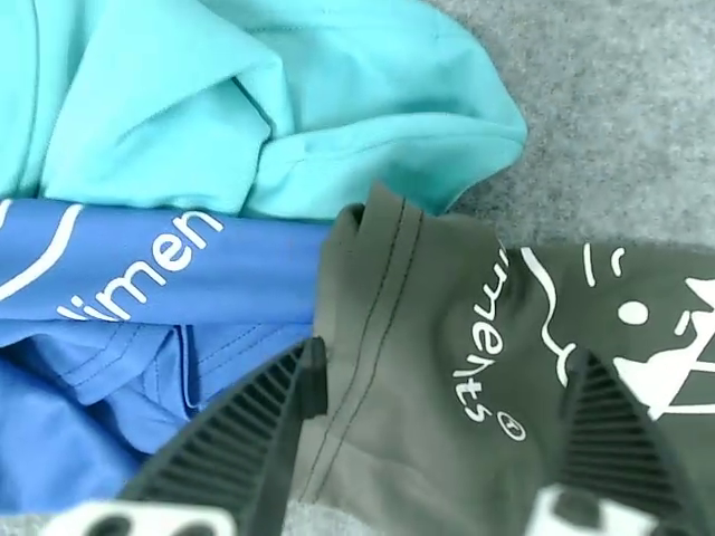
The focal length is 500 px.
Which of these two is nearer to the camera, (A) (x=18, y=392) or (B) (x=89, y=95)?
(B) (x=89, y=95)

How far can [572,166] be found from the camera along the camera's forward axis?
21.4cm

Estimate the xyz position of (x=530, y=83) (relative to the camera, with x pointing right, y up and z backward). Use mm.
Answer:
(73, 79, -214)

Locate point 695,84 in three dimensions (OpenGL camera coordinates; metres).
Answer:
(0.142, 0.078, -0.211)

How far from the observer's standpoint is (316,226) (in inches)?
7.52

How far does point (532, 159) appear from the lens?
0.215 meters

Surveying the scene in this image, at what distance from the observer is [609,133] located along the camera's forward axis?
21.3cm

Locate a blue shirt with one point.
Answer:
[113, 280]

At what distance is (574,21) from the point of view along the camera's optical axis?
212 mm

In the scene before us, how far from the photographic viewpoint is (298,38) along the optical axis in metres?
0.208

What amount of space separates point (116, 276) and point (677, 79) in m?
0.235

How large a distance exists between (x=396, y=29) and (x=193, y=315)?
138mm

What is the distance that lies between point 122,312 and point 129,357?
0.021 meters

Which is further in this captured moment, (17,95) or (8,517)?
(8,517)

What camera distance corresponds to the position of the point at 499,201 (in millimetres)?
216

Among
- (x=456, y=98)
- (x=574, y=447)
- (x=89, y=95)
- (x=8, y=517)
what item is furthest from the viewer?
(x=8, y=517)

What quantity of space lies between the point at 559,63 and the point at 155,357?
0.203 m

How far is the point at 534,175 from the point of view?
21.5 cm

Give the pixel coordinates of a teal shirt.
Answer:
[258,101]
